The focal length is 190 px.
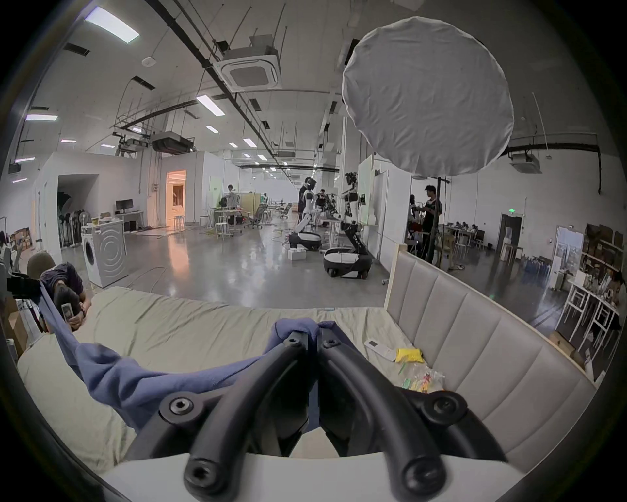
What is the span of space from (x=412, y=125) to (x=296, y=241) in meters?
3.37

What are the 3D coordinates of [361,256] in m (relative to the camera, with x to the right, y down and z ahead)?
(0.706, 0.073, 2.645)

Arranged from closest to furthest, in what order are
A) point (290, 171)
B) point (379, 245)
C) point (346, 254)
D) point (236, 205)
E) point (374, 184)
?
1. point (346, 254)
2. point (379, 245)
3. point (374, 184)
4. point (236, 205)
5. point (290, 171)

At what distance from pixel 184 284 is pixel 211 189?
5.63 metres

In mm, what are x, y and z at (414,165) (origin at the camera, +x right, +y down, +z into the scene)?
(542, -457, 831)

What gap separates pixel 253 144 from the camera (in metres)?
6.63

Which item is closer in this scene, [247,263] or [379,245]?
[247,263]

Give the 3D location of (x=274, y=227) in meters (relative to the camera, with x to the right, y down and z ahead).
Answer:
(-1.373, -0.841, 6.435)

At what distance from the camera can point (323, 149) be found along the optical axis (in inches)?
257.18

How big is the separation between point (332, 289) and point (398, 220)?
1.42 metres

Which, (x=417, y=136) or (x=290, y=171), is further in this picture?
(x=290, y=171)

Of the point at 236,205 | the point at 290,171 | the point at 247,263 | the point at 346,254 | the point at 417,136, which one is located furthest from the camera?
the point at 290,171

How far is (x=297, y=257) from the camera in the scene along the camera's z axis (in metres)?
3.42

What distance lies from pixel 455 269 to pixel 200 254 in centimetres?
579.5

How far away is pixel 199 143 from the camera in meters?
5.73

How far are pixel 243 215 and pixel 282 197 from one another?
1642mm

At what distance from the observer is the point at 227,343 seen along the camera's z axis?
25.91 inches

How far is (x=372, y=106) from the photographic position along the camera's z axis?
0.70 m

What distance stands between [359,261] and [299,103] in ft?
19.68

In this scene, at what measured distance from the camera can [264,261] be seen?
3279 mm

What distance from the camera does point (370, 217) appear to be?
3.51 m

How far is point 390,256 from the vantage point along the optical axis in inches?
112.63

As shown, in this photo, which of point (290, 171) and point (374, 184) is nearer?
point (374, 184)
